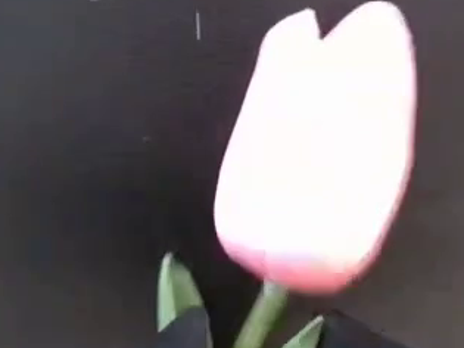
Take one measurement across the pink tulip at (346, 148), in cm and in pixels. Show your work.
True size ≈ 3.3 cm
Edges: (240, 113), (409, 169)
Size in the image = √((409 − 240)² + (169 − 113)²) = 178 px
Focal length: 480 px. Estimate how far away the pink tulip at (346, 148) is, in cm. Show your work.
Depth = focal length × true size ÷ size in the image = 480 × 3.3 ÷ 178 = 8.9 cm
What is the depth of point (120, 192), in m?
0.101
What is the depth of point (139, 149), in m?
0.098
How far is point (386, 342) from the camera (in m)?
0.084
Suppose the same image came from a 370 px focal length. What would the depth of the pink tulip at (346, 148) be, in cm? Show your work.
Depth = focal length × true size ÷ size in the image = 370 × 3.3 ÷ 178 = 6.9 cm
